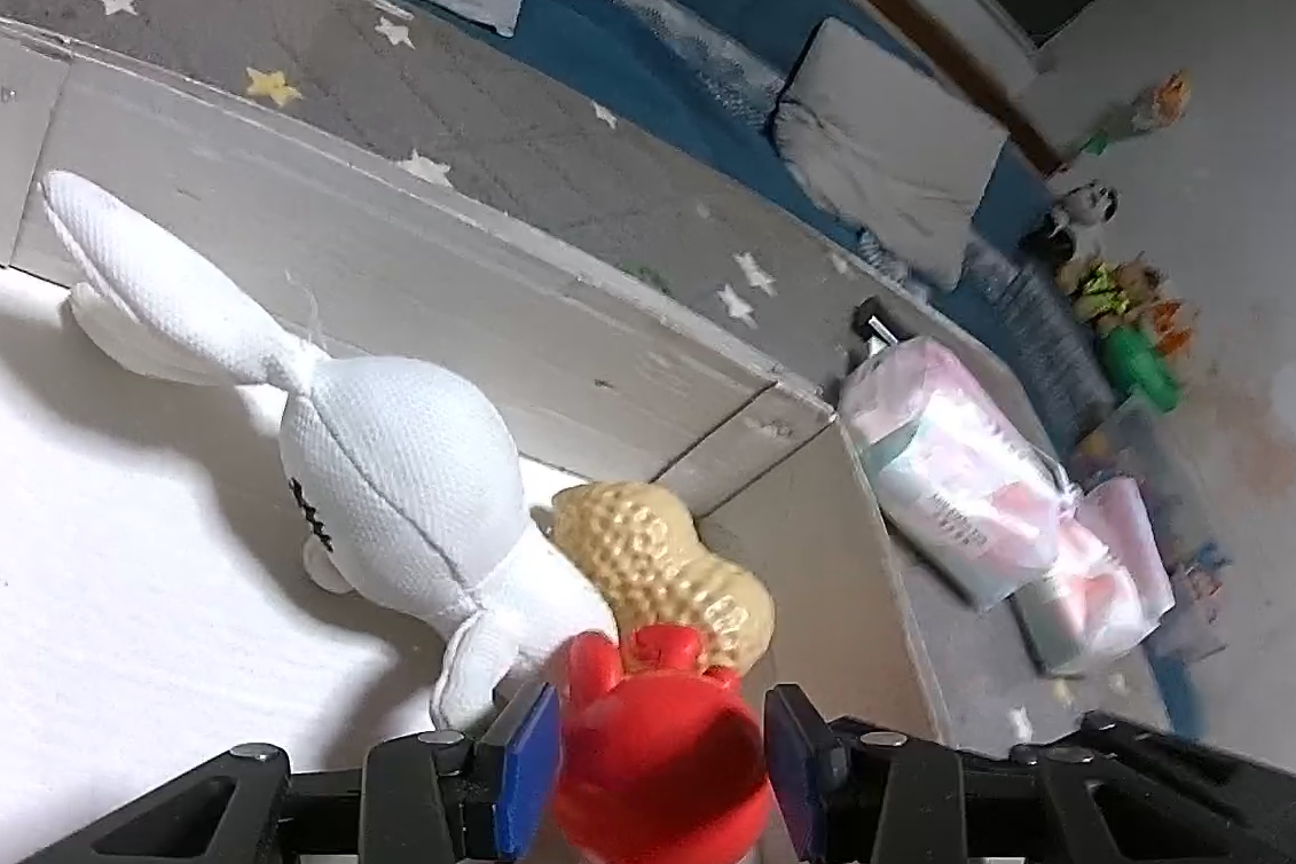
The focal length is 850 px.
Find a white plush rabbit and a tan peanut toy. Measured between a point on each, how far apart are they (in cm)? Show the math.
White plush rabbit: pixel (401, 464), depth ~ 16.4 cm
Tan peanut toy: pixel (630, 537), depth ~ 22.1 cm
Gap across the image ~ 4.7 cm
Depth gap = 22.1 - 16.4 = 5.7 cm
Distance = sqrt(gap across the image**2 + depth gap**2) = sqrt(4.7**2 + 5.7**2) = 7.4 cm
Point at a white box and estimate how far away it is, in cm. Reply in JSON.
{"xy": [25, 589], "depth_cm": 13.8}
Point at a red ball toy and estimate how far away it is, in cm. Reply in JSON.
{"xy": [661, 785], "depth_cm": 14.5}
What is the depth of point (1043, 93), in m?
2.512
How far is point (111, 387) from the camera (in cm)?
17.4
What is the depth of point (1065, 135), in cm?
240.7
